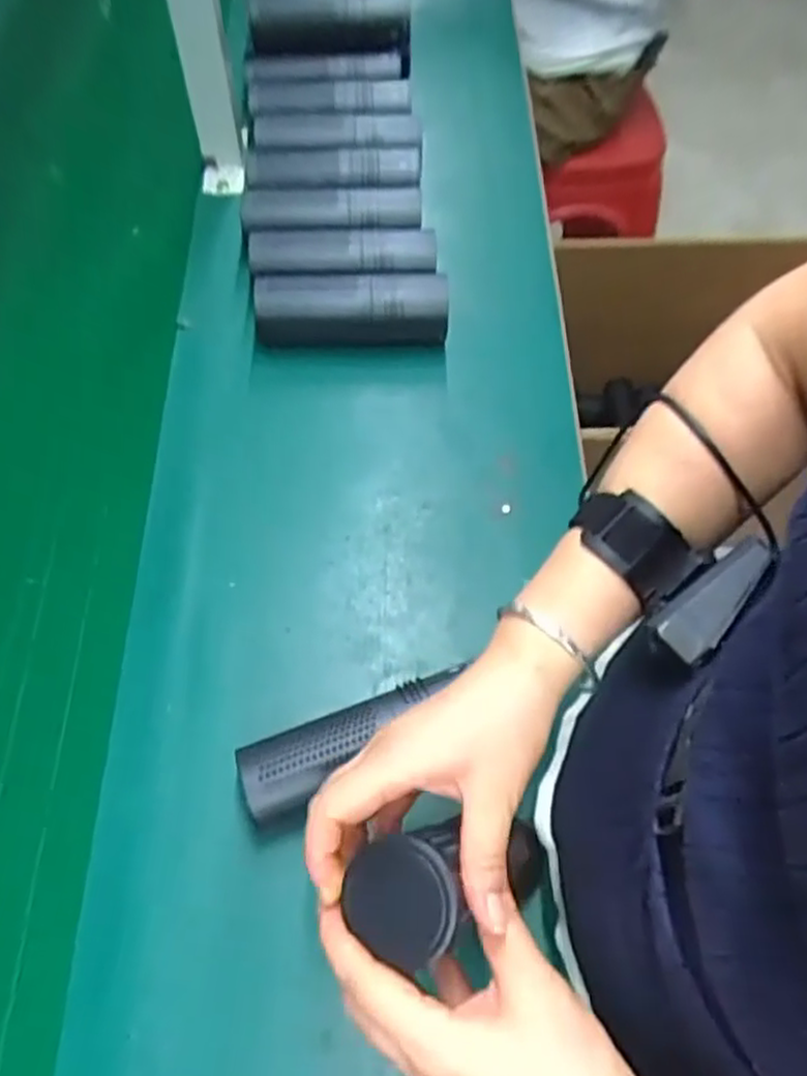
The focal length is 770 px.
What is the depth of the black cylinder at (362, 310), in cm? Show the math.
Endpoints: (254, 311), (448, 309)
True size ≈ 16.9 cm
Size in pixels = √((448 − 254)² + (311 − 309)²) = 194 px
Depth = focal length × true size / size in pixels = 770 × 16.9 / 194 = 67.1 cm
